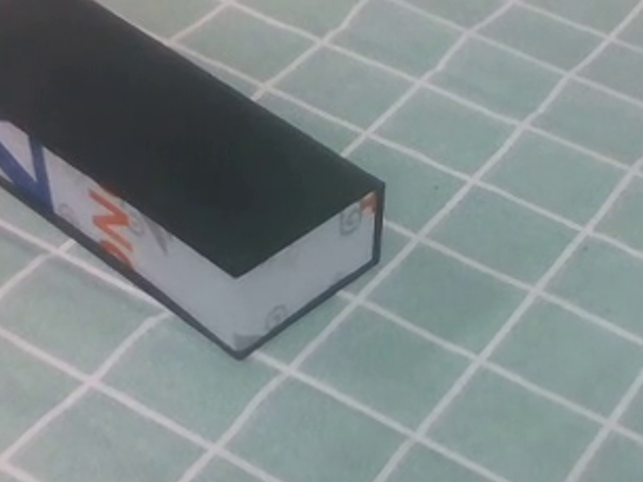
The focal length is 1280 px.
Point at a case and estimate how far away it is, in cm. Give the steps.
Position in the image: (144, 176)
Endpoints: (73, 237), (198, 66)
Size in pixels = sqrt((198 - 73)^2 + (237 - 66)^2) = 212 px
Actual size: about 7.5 cm
Depth = focal length * actual size / size in pixels = 1280 * 7.5 / 212 = 45.3 cm
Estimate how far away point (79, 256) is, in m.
0.443
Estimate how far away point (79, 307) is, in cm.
42.7
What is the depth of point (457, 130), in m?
0.512
